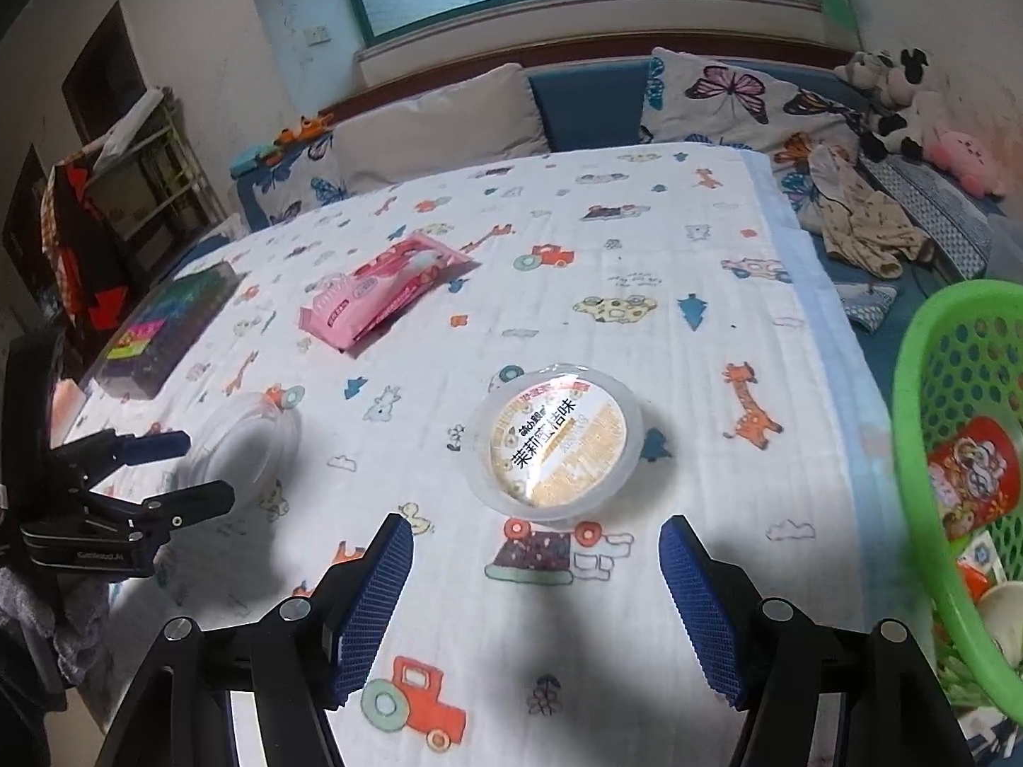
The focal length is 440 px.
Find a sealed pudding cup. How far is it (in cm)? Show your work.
Location: (561, 441)
Endpoints: (503, 514), (604, 373)
Size in pixels = √((604 − 503)² + (514 − 373)²) = 173 px
True size ≈ 6.8 cm
Depth = focal length × true size / size in pixels = 440 × 6.8 / 173 = 17.3 cm
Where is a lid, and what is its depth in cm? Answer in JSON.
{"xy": [248, 441], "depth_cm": 25.1}
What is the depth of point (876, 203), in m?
0.67
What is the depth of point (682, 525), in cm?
10.9
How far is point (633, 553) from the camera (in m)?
0.16
